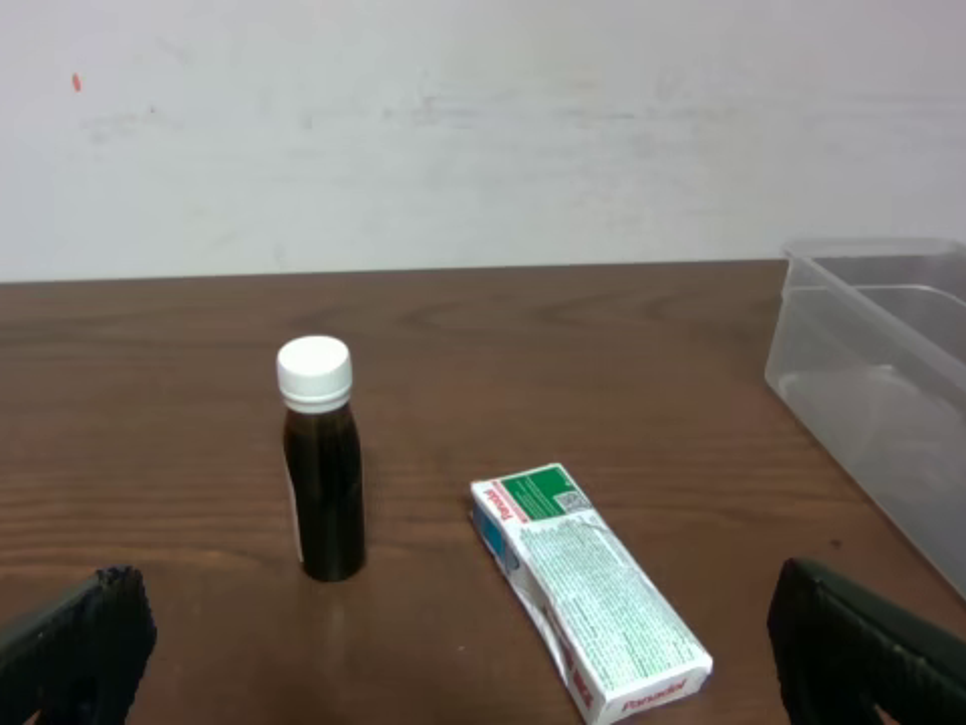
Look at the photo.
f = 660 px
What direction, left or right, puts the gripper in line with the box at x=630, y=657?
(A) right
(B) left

(A)

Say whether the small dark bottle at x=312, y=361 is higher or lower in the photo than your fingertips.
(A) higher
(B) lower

(A)

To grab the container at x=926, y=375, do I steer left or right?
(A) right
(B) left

(A)

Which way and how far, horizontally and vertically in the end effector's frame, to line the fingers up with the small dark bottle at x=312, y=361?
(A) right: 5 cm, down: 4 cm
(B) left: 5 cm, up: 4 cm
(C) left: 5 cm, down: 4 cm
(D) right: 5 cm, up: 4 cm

(C)

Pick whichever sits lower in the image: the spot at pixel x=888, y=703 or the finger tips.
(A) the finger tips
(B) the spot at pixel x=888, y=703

(B)

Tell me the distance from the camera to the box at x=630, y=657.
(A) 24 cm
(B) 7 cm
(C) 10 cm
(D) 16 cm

(A)

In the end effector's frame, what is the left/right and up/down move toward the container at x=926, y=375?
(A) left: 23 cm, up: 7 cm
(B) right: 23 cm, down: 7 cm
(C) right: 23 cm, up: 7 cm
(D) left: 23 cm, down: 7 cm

(B)

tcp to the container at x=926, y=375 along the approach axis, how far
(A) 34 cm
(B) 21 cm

(B)

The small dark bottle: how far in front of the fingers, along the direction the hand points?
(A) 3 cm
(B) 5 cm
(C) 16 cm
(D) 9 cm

(C)

